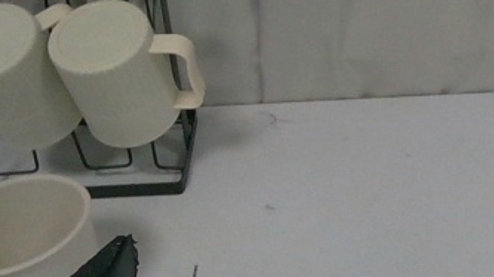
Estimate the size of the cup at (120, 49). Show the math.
Physical size ≈ 11.4 cm
Edges: (94, 3), (165, 130)
Size in the image = √((165 − 94)² + (130 − 3)²) = 145 px
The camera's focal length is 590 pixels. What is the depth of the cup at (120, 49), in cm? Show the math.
Distance = focal length × physical size ÷ size in the image = 590 × 11.4 ÷ 145 = 46.4 cm
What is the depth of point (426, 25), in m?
0.589
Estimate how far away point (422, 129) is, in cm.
59.6
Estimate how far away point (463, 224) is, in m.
0.477
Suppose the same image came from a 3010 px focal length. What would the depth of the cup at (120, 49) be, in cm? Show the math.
Distance = focal length × physical size ÷ size in the image = 3010 × 11.4 ÷ 145 = 236.6 cm
